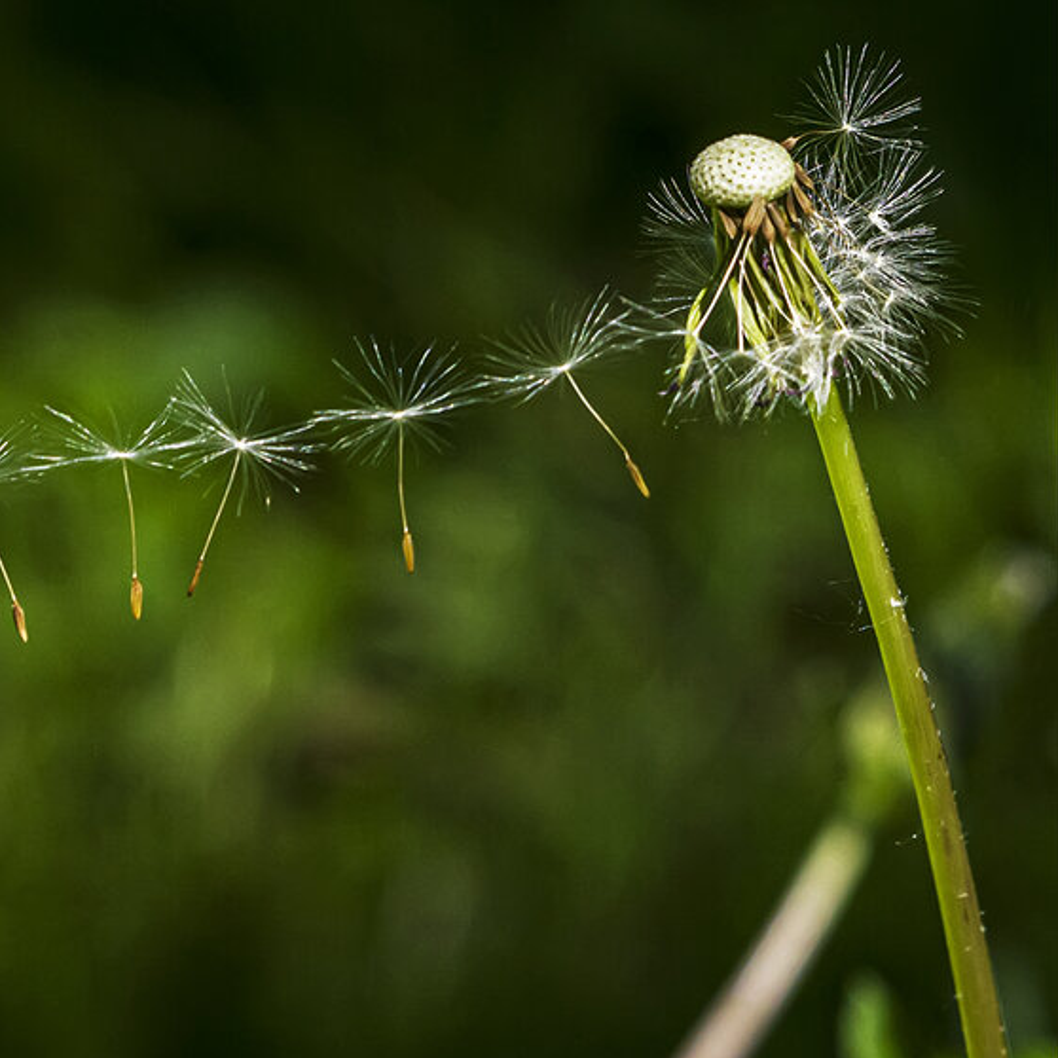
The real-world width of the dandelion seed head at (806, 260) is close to 2.6cm.
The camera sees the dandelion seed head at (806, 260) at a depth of 17.7cm.
